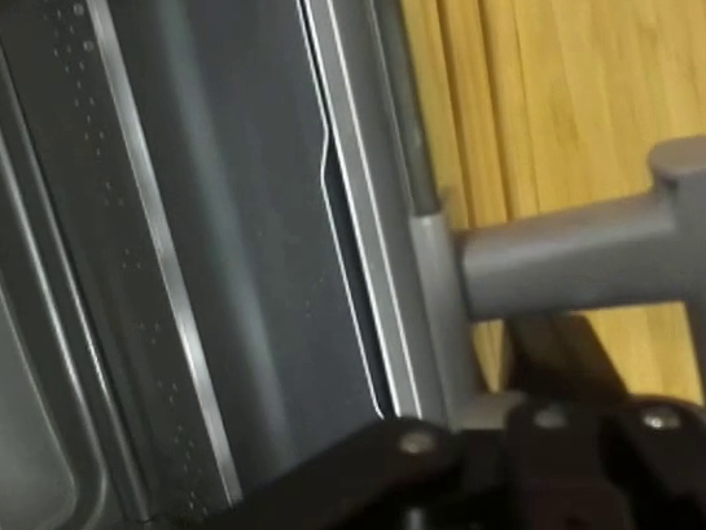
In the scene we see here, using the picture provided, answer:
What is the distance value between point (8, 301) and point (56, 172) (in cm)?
11.3

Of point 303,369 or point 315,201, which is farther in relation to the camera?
point 303,369

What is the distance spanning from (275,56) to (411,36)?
0.048m

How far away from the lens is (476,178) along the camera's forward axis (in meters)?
0.382

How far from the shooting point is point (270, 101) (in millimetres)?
340

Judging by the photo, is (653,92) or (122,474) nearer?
(653,92)

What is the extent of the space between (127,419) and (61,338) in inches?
2.58

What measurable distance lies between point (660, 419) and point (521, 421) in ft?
0.061

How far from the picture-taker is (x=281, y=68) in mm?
329

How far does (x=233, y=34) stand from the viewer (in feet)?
1.125

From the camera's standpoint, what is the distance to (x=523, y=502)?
0.100 metres

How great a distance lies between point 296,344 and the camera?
0.381 metres

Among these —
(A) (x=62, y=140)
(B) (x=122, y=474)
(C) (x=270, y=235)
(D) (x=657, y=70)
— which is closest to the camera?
(D) (x=657, y=70)

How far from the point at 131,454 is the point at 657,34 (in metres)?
0.347

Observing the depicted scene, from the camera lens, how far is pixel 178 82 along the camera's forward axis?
1.225 feet

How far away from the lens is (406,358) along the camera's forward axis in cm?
34.3

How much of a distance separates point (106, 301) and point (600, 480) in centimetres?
37.5

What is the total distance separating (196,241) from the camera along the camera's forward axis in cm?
39.1

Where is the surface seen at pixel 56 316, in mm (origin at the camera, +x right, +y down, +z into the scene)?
(-161, 28, 522)

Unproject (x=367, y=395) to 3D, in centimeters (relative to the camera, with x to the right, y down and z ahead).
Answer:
(0.6, 5.0, 36.3)

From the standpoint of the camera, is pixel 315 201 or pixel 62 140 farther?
pixel 62 140

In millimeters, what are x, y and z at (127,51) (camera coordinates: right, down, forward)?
(-89, -85, 381)

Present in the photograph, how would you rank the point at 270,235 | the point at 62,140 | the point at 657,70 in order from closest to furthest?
the point at 657,70 < the point at 270,235 < the point at 62,140
